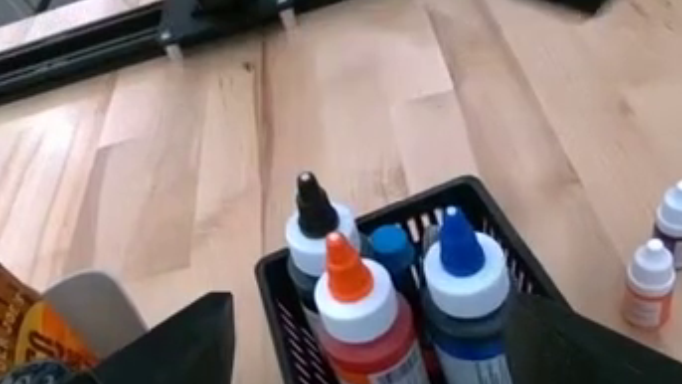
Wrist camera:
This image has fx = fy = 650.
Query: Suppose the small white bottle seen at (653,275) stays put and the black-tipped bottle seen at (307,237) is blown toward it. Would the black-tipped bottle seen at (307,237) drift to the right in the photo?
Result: yes
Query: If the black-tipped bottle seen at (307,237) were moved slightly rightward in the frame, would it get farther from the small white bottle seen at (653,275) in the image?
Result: no
